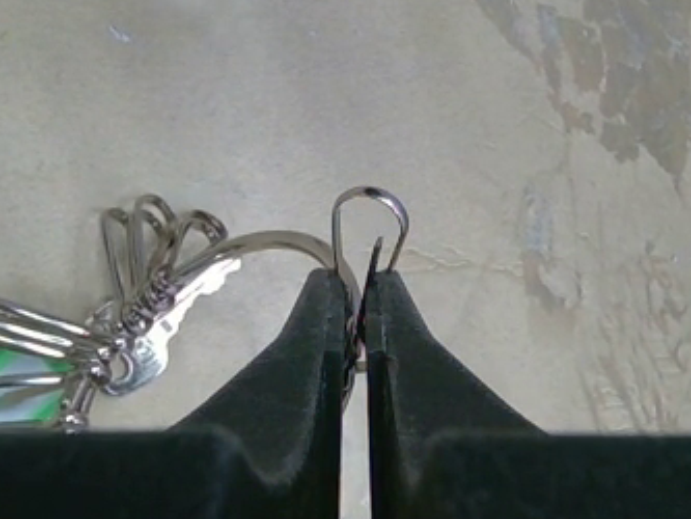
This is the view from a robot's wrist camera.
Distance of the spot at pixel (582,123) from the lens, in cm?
30.0
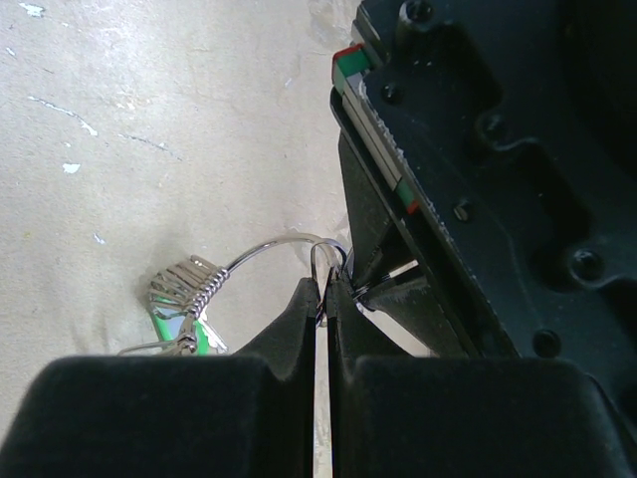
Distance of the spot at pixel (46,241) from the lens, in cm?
18.3
